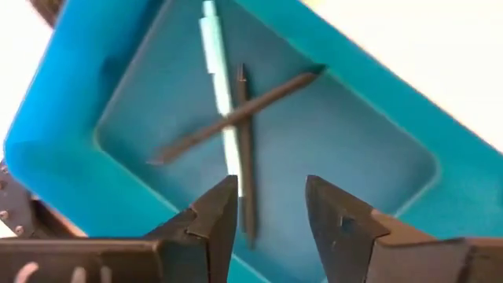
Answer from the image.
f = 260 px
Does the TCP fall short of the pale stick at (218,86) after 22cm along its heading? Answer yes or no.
No.
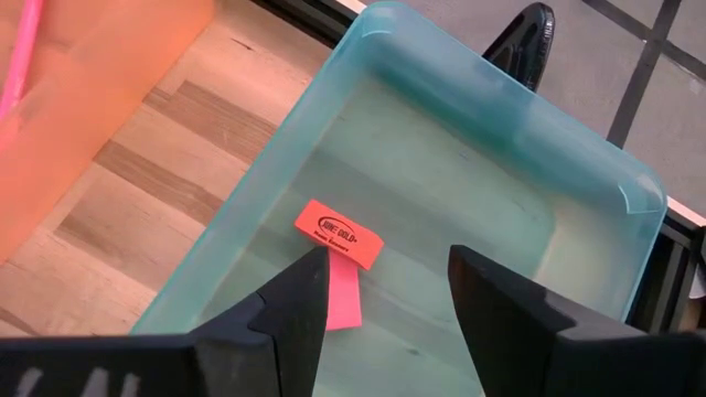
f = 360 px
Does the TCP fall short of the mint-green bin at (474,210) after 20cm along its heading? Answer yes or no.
No.
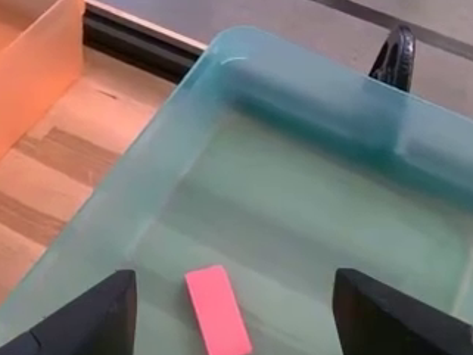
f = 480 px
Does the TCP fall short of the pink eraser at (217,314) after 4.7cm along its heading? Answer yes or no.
Yes.
